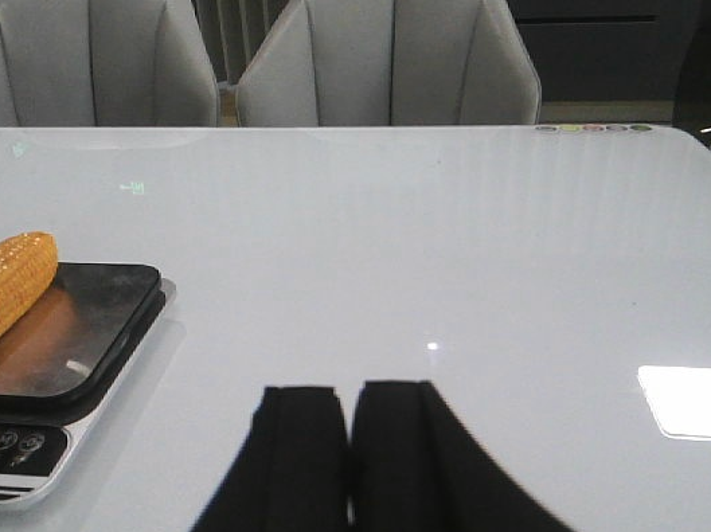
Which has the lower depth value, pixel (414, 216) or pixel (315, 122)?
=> pixel (414, 216)
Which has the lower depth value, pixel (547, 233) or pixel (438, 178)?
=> pixel (547, 233)
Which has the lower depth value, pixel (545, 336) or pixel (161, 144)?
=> pixel (545, 336)
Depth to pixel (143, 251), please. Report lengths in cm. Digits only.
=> 56.9
